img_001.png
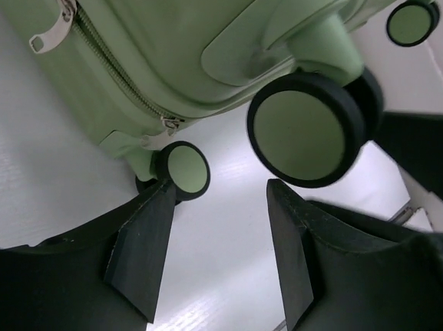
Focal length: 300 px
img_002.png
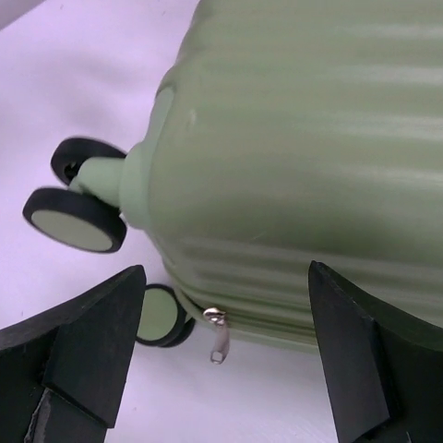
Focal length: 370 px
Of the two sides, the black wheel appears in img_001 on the right.
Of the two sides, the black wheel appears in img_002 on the left.
